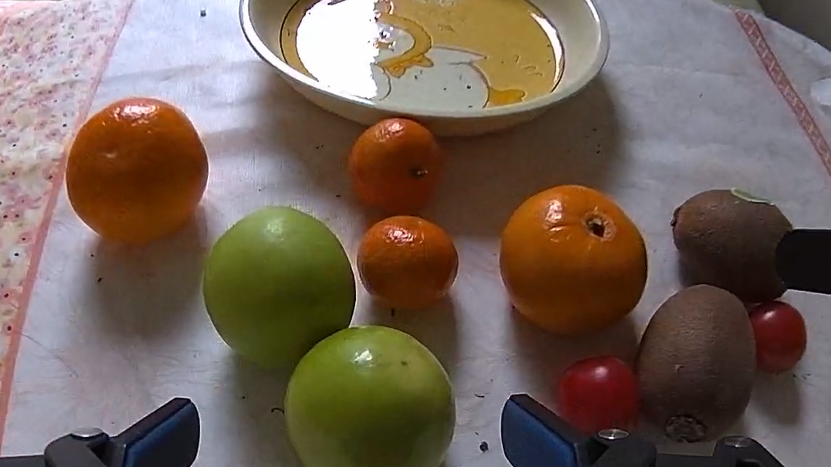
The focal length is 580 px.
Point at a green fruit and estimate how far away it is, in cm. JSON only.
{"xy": [367, 407], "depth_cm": 15.5}
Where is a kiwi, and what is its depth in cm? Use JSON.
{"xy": [697, 347], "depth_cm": 17.8}
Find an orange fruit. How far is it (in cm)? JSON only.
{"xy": [573, 260], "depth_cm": 18.8}
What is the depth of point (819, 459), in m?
0.18
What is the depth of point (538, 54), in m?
0.30
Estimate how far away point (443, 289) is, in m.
0.21
